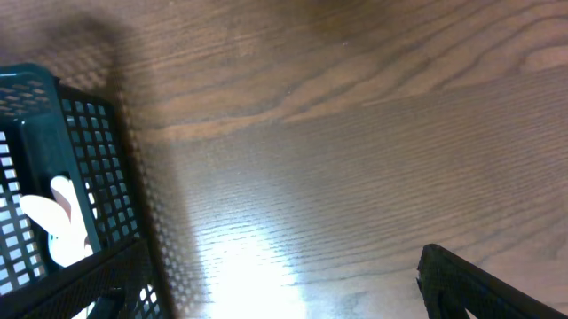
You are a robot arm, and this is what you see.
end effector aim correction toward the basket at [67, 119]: 16.1cm to the left; 0.9cm up
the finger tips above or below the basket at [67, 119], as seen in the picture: below
